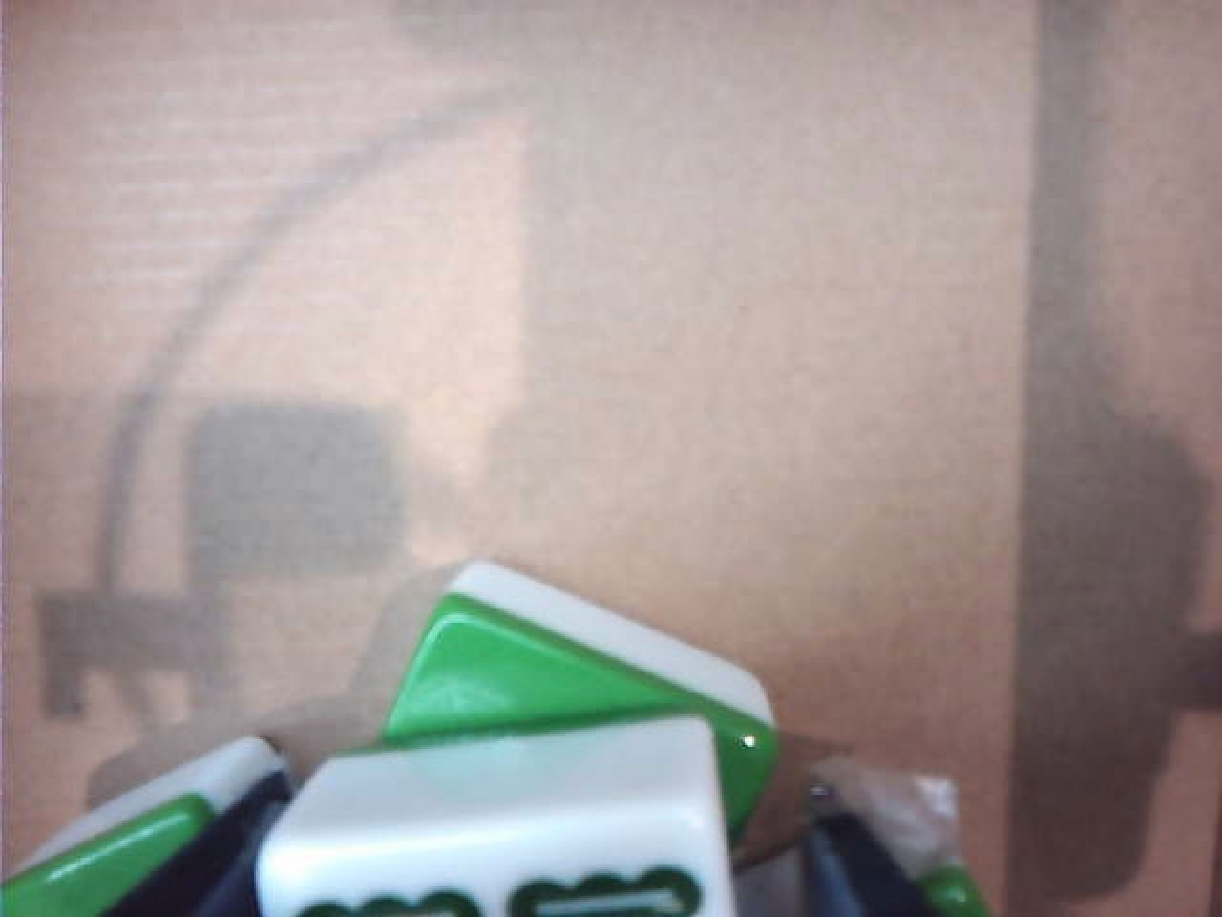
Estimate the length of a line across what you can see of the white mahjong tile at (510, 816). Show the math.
Real span ≈ 4.3 cm
Opposite edges: (281, 816), (724, 816)
Apparent span = 724 − 281 = 443 px
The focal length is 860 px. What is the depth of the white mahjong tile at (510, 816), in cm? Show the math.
Depth = focal length × real span ÷ apparent span = 860 × 4.3 ÷ 443 = 8.3 cm
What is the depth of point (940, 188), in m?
0.110
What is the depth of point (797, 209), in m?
0.111
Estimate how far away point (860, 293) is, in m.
0.113
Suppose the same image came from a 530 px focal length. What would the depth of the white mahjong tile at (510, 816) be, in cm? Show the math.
Depth = focal length × real span ÷ apparent span = 530 × 4.3 ÷ 443 = 5.1 cm
